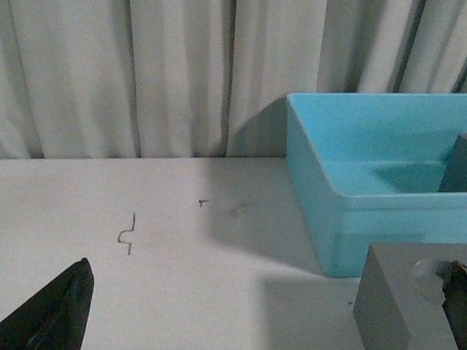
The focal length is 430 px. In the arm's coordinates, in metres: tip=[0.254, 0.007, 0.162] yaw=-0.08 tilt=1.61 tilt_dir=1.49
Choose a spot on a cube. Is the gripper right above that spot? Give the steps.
Cube: at (404, 340)
Where the gripper would land: below the picture
Gap right in the picture ≈ 0.114 m
Gap up in the picture ≈ 0.113 m
Picture right, in the arm's axes = (cos(yaw), sin(yaw)) = (cos(-0.08), sin(-0.08)) = (0.997, -0.080)
Picture up, in the arm's axes = (-sin(yaw), cos(yaw)) = (0.080, 0.997)
Move = gap right * picture right + gap up * picture up = 0.114 * (0.997, -0.080) + 0.113 * (0.080, 0.997) = (0.123, 0.104) m
Target = tip + move = (0.254, 0.007) + (0.123, 0.104) = (0.377, 0.111) m
Length of the move = sqrt(0.123^2 + 0.104^2) = 0.161 m
Lined up (within 0.02 m)? 0.161 >= 0.02, so no
